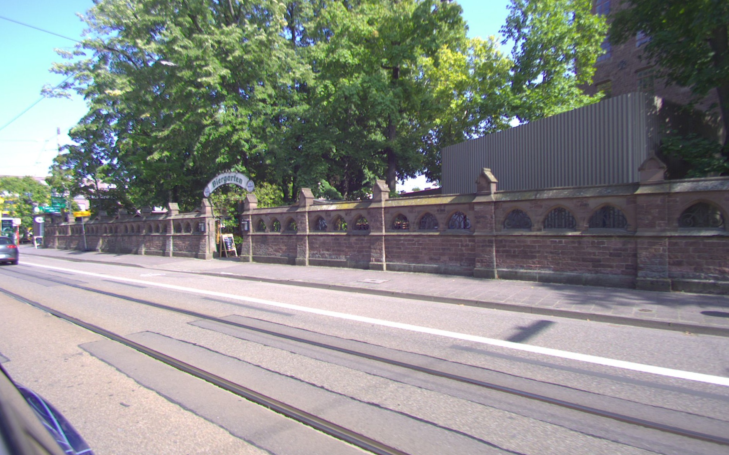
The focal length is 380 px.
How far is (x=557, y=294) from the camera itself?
7.82m

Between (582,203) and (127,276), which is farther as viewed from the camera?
(127,276)

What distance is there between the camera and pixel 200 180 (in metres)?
31.2

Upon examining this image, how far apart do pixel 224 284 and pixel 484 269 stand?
7.12 metres

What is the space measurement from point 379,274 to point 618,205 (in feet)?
20.9

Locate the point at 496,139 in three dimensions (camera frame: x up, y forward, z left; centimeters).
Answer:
(293, 1326, -452)

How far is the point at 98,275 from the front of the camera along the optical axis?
1363cm

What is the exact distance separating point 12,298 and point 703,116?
18.6 meters

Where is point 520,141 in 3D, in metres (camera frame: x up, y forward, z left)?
(2.66, 12.34, -4.99)

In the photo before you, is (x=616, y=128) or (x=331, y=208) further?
(x=331, y=208)

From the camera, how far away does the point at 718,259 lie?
24.5 feet

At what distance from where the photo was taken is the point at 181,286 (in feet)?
33.5

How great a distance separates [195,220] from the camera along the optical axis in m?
19.4

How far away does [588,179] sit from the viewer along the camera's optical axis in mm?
10562

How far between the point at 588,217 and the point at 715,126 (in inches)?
252

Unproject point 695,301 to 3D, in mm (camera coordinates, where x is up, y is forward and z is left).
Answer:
(-1253, 6772, -5730)

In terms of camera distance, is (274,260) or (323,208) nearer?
(323,208)

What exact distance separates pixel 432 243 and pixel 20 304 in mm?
9740

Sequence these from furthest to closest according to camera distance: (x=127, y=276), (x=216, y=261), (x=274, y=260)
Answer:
(x=216, y=261), (x=274, y=260), (x=127, y=276)

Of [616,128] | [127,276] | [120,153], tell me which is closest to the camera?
[616,128]

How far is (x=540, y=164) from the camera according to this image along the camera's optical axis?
1184 centimetres

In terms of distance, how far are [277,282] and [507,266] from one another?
6377 millimetres

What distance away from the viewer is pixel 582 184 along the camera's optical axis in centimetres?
1067
